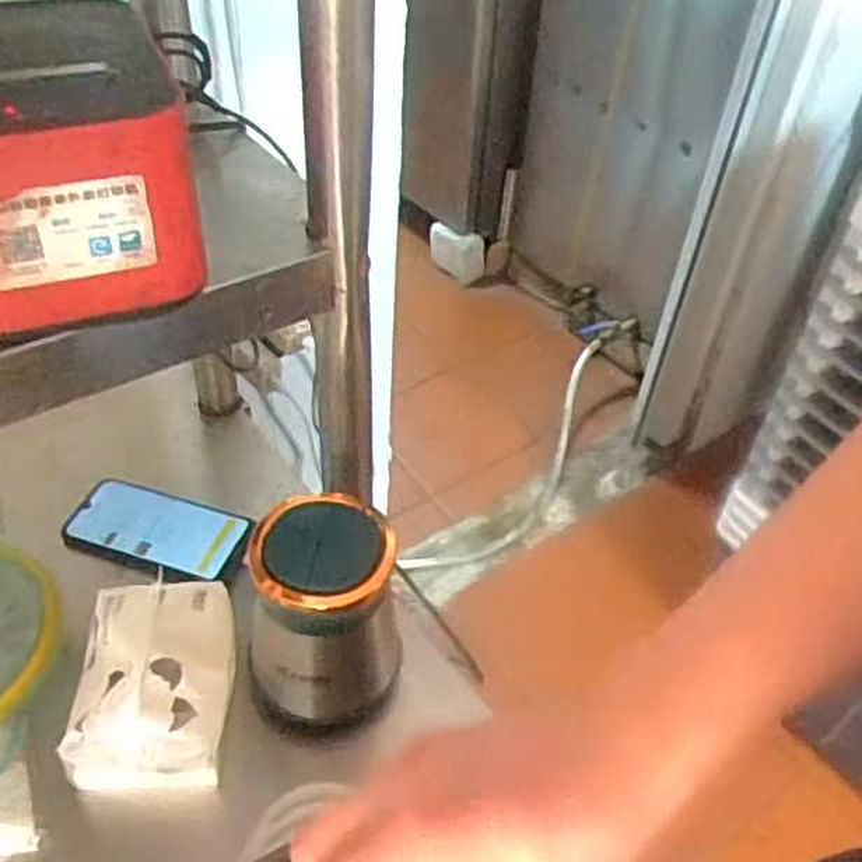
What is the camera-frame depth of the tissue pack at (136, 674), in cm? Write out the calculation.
Opposite edges: (145, 584), (145, 791)
Real size across the view ≈ 13.3 cm
Size in the image = 791 - 584 = 207 px
Focal length ≈ 870 px
Depth = focal length × real size / size in the image = 870 × 13.3 / 207 = 55.9 cm
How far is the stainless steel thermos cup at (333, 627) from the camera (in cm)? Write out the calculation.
Opposite edges: (319, 492), (327, 732)
Real size across the view ≈ 15.6 cm
Size in the image = √((327 - 319)² + (732 - 492)²) = 240 px
Depth = focal length × real size / size in the image = 870 × 15.6 / 240 = 56.5 cm
